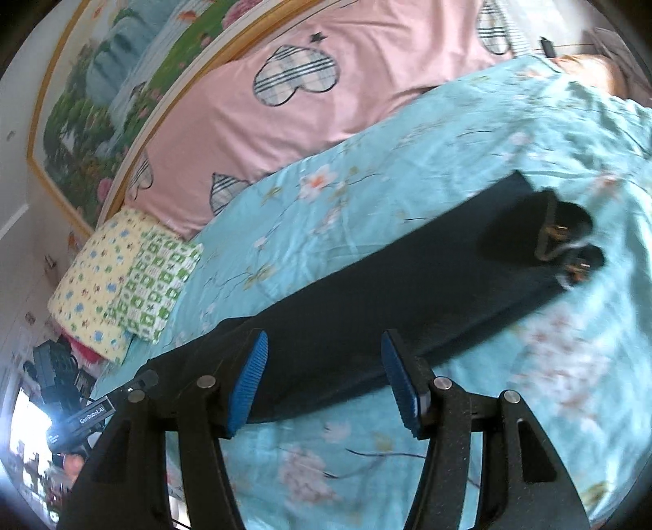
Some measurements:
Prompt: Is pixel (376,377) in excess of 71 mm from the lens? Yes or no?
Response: yes

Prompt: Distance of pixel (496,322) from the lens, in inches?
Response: Depth: 5.0 in.

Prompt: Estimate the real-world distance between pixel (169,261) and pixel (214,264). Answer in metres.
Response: I get 0.196 m.

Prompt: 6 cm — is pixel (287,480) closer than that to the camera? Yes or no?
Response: no

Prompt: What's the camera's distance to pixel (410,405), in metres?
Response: Looks like 0.069 m.

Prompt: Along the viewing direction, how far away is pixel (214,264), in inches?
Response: About 23.1 in from the camera.

